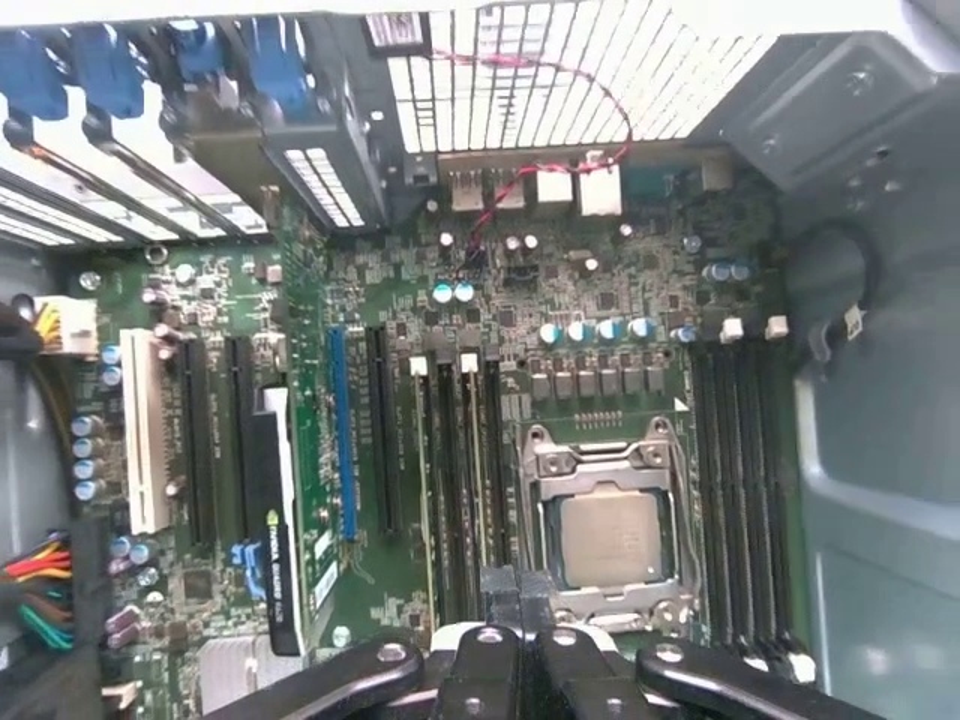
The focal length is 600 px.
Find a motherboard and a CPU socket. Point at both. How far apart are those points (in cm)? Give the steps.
Motherboard: pixel (327, 426), depth ≈ 23.7 cm
CPU socket: pixel (605, 503), depth ≈ 26.1 cm
Offset in the image plane ≈ 12.1 cm
Depth offset = 26.1 - 23.7 = 2.4 cm
Total distance = √(offset in the image plane² + depth offset²) = √(12.1² + 2.4²) = 12.3 cm
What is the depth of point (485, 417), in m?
0.264
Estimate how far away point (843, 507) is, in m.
0.244
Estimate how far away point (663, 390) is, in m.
0.270
